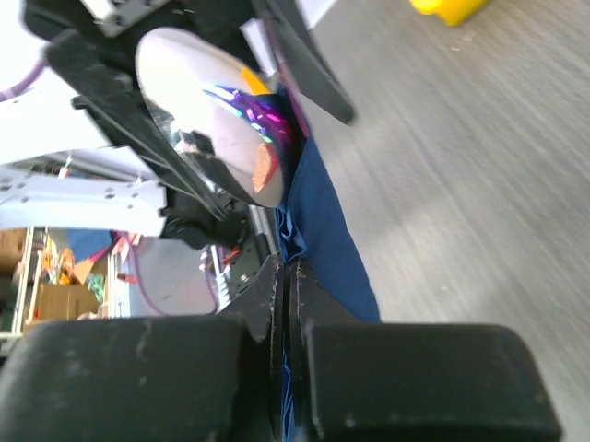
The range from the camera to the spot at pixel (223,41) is 22.6 cm.
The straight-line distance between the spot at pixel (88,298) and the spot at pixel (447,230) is 330.3 cm.
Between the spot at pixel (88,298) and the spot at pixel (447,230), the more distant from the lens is the spot at pixel (88,298).
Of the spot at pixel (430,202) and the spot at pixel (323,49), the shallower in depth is the spot at pixel (430,202).
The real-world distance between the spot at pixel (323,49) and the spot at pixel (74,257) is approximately 82.8 cm.
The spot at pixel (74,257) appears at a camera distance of 95.0 cm.
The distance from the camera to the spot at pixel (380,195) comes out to 42.8 cm.
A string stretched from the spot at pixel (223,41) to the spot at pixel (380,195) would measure 26.2 cm.
